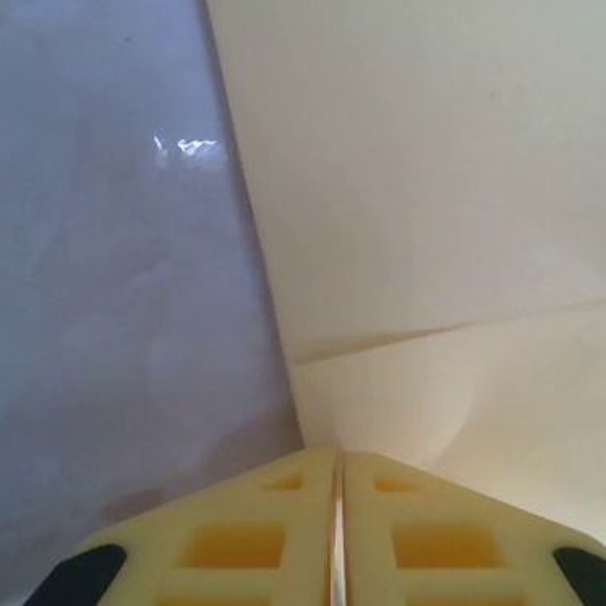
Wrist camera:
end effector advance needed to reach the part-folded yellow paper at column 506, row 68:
0.037 meters
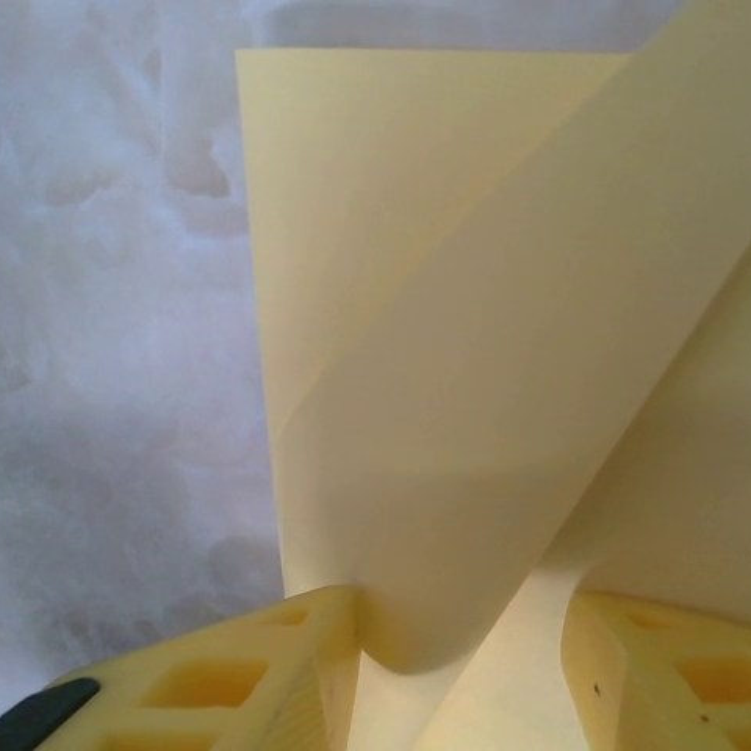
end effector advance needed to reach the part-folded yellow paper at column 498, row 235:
0.010 meters
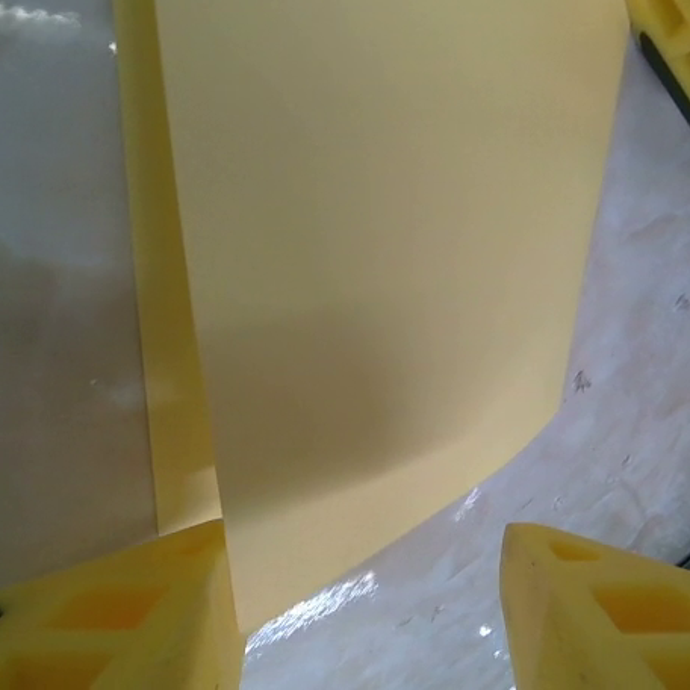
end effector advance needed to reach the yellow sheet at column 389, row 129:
0.025 meters
